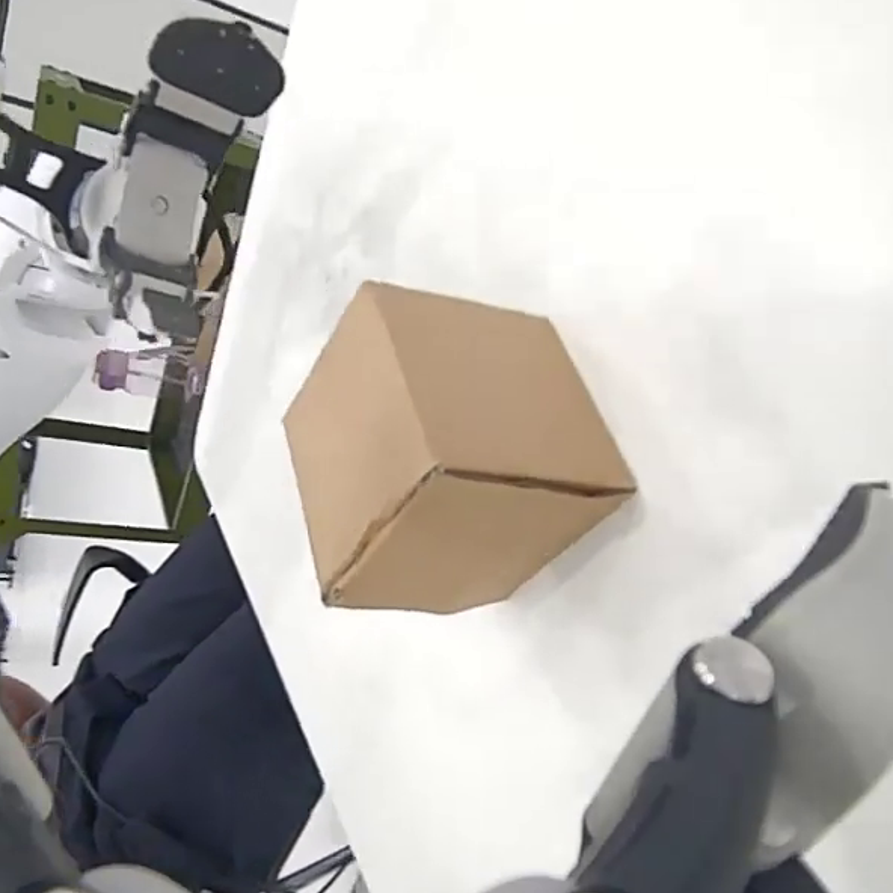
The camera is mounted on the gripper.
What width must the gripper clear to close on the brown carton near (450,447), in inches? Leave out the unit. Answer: 4.3
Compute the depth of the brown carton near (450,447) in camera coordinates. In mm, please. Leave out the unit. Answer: 208
